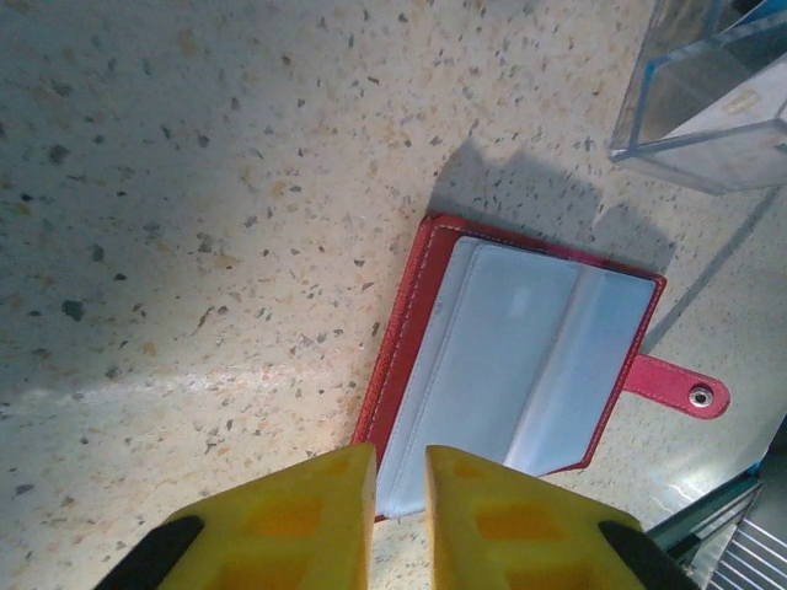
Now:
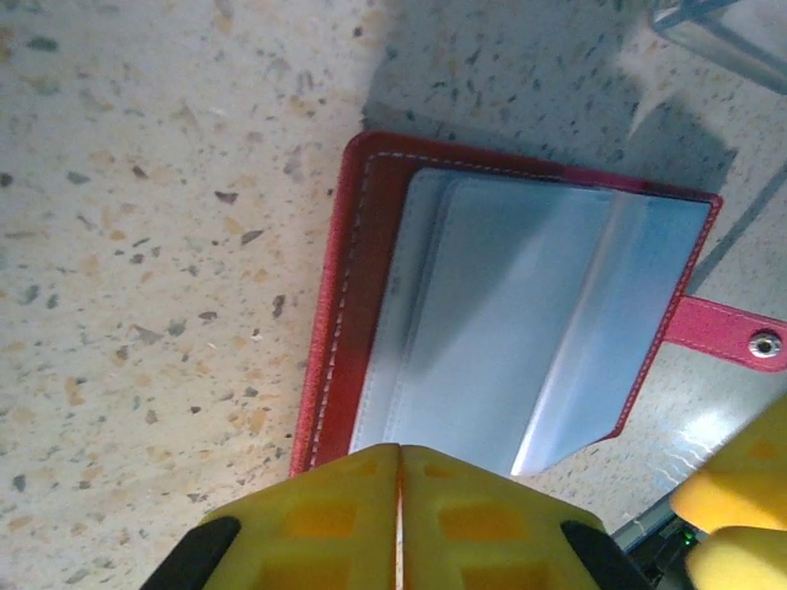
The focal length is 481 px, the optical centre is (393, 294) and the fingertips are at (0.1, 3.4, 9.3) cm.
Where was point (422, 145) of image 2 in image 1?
[465, 223]
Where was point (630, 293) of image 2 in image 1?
[594, 343]
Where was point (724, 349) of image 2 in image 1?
[671, 399]
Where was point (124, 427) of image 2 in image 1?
[284, 397]
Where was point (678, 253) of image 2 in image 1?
[630, 318]
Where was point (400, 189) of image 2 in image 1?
[449, 248]
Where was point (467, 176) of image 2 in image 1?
[489, 244]
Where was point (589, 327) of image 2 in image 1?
[561, 367]
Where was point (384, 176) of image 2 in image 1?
[441, 239]
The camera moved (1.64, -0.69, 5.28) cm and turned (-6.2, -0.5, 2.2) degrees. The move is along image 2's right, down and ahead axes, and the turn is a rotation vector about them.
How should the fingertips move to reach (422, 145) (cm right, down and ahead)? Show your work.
In image 1: (465, 223)
Lens distortion: small
With the camera's turn undone = (465, 223) rotated by (6.2, 0.5, -2.2) degrees = (467, 166)
Disparity in x = 467 - 422 = 45 px
Pixels from centre = 467 - 393 = 74 px
Depth = (focal length * move right - pixels from centre * move ahead) / disparity = (481 * 1.64 - 74 * 5.28) / 45 = (788.84 - 390.72) / 45 = 398.12 / 45 = 8.8 cm
Right of the camera = (x - centre x) * depth / focal length = (422 - 393) * 8.8 / 481 = 0.5 cm
Down from the camera = (y - centre y) * depth / focal length = (145 - 294) * 8.8 / 481 = -2.7 cm
From the fingertips = (right, down, depth) - fingertips = (0.5, -2.7, 8.8) - (0.1, 3.4, 9.3) = (0.4, -6.1, -0.5) cm
Between the fingers? no
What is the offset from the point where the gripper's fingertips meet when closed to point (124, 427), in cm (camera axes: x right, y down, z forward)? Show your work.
In image 1: (284, 397)
Lens distortion: small
With the camera's turn undone = (284, 397) rotated by (6.2, 0.5, -2.2) degrees = (293, 347)
Disparity in x = 293 - 124 = 169 px
Pixels from centre = 293 - 393 = -100 px
Depth = (focal length * move right - pixels from centre * move ahead) / disparity = (481 * 1.64 - (-100) * 5.28) / 169 = (788.84 - (-528)) / 169 = 1316.84 / 169 = 7.8 cm
Right of the camera = (x - centre x) * depth / focal length = (124 - 393) * 7.8 / 481 = -4.4 cm
Down from the camera = (y - centre y) * depth / focal length = (427 - 294) * 7.8 / 481 = 2.2 cm
From the fingertips = (right, down, depth) - fingertips = (-4.4, 2.2, 7.8) - (0.1, 3.4, 9.3) = (-4.5, -1.2, -1.5) cm
Between the fingers? no
